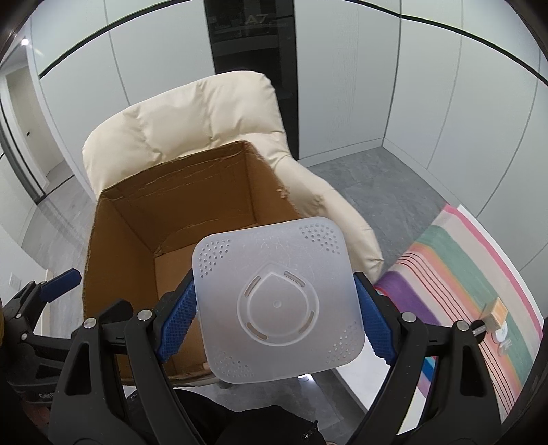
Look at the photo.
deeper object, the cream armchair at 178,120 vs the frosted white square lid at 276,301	cream armchair
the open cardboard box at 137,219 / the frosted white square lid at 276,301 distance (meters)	0.371
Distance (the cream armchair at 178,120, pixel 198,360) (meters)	0.511
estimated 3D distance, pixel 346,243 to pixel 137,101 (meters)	0.887
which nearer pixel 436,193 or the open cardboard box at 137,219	open cardboard box at 137,219
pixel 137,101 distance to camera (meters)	0.622
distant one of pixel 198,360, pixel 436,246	pixel 436,246
